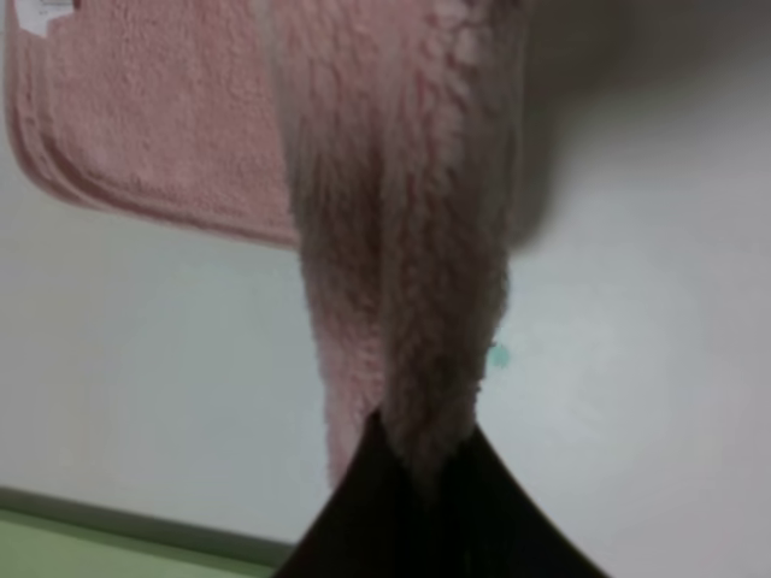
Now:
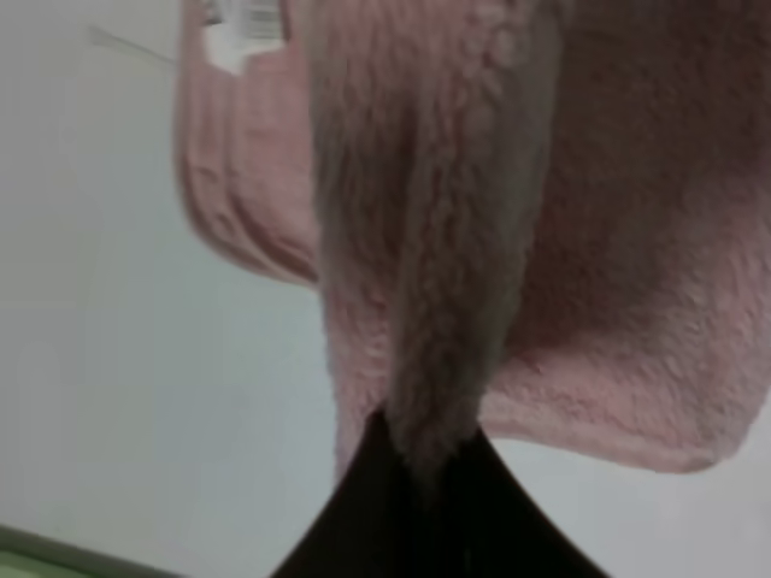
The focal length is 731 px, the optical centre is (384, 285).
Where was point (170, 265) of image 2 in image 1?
[0, 202]
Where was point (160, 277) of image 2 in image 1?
out of view
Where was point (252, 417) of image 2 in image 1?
[78, 336]
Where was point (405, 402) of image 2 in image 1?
on the gripper
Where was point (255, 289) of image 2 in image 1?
[67, 218]
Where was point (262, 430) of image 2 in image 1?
[87, 347]
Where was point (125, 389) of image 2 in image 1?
out of view
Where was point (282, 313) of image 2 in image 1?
[90, 239]
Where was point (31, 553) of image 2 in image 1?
out of view
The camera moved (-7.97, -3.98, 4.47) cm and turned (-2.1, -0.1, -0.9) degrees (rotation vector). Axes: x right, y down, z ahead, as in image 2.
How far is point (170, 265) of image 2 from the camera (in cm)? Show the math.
In image 1: (0, 202)
Lens distortion: small
Corrected for the turn = (0, 202) rotated by (2.1, 0.1, 0.9) degrees = (1, 169)
Parallax in x = 1 - 170 = -169 px
Pixels from centre = 1 - 384 = -383 px
Depth = (focal length * move right - pixels from centre * move ahead) / parallax = (731 * (-7.97) - (-383) * 4.47) / (-169) = (-5826.07 - (-1712.01)) / (-169) = -4114.06 / (-169) = 24.3 cm
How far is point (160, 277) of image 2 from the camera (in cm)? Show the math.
In image 1: out of view, so can't triangulate
Estimated depth: about 25.5 cm
